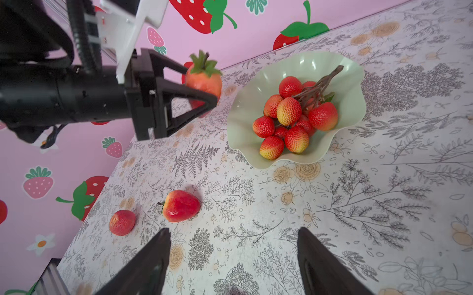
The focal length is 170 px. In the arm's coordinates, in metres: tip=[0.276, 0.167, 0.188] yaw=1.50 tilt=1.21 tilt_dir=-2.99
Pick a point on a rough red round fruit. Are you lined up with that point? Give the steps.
Rough red round fruit: at (263, 124)
Where the gripper would land if lowered vertically: (301, 264)
Gap right in the image ≈ -0.002 m
Gap up in the image ≈ 0.178 m
Image right, in the arm's axes = (cos(yaw), sin(yaw)) = (cos(1.50), sin(1.50)) = (0.071, 0.997)
Image up, in the arm's axes = (-sin(yaw), cos(yaw)) = (-0.997, 0.071)
Move = gap right * image right + gap up * image up = -0.002 * (0.071, 0.997) + 0.178 * (-0.997, 0.071) = (-0.178, 0.011) m
New position = tip + move = (0.276, 0.167) + (-0.178, 0.011) = (0.098, 0.178) m
Distance to move = sqrt((-0.178)^2 + 0.011^2) = 0.178 m
Lined up (within 0.02 m)? 0.178 >= 0.02, so no
